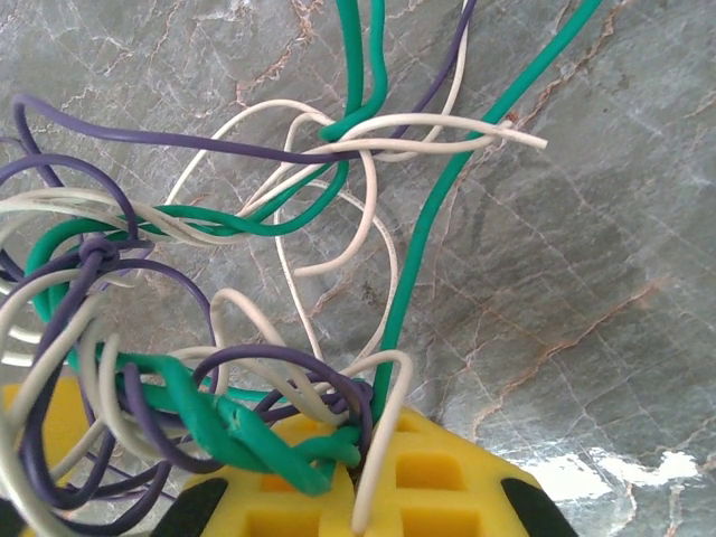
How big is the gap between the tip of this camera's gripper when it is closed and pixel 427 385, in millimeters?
34

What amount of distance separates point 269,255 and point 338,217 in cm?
2.8

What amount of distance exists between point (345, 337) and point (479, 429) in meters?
0.04

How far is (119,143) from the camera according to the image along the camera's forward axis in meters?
0.16

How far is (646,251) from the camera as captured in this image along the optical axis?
0.320ft

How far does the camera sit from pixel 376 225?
12.4cm

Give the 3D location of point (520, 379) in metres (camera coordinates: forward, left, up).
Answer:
(0.112, -0.041, -0.030)

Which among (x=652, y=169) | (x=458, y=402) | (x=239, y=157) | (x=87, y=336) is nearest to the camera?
(x=87, y=336)

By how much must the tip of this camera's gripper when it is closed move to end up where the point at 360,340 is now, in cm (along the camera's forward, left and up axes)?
(3.6, 0.1, 1.3)

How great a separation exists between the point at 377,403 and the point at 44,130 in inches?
7.27

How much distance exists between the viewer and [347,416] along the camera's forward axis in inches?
3.08

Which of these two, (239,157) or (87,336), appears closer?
(87,336)

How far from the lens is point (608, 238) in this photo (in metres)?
0.10

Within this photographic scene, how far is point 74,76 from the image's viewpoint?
16.9cm

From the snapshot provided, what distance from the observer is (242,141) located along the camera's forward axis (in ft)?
0.46

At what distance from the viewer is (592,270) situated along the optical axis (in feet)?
0.34

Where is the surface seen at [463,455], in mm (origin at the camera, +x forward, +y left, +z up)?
(70, -16, -31)

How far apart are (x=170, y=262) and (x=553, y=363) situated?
0.427 ft

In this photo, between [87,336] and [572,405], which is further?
[572,405]

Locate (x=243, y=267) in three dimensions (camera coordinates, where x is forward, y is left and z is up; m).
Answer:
(0.145, 0.040, -0.001)

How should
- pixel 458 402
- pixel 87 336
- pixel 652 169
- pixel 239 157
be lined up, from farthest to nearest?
pixel 239 157 > pixel 458 402 > pixel 652 169 > pixel 87 336

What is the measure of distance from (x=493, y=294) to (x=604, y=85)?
5.4 centimetres

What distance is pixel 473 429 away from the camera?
0.388ft

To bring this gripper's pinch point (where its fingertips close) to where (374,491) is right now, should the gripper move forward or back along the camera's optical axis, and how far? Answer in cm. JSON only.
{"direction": "back", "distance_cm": 3.7}

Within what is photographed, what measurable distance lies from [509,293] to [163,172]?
0.406ft

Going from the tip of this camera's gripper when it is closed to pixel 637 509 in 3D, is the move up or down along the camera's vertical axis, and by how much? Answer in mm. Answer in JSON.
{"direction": "down", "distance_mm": 23}

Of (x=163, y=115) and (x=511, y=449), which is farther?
(x=163, y=115)
